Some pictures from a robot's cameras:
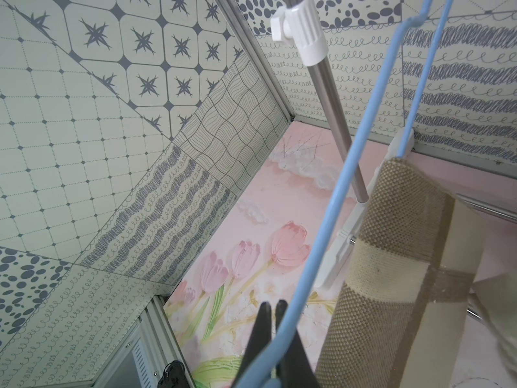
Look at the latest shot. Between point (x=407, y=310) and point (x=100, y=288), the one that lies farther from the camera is point (x=100, y=288).
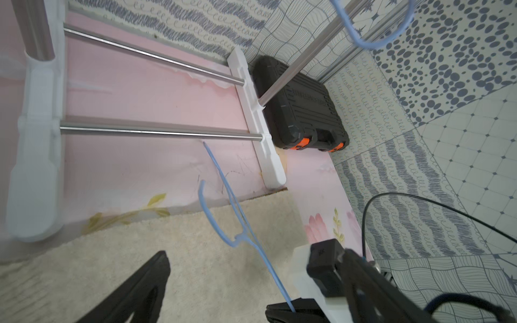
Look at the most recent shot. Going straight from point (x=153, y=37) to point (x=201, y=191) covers 371 millimeters.
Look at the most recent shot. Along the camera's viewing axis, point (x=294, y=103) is 528 millimeters out.
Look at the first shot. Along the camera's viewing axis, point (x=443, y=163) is 438 millimeters out.
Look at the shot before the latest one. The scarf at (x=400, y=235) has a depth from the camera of 141 millimeters.
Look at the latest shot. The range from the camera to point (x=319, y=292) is 142 millimeters.
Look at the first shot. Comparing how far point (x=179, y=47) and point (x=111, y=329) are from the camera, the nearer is point (x=179, y=47).
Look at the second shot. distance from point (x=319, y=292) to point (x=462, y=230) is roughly 641 millimeters
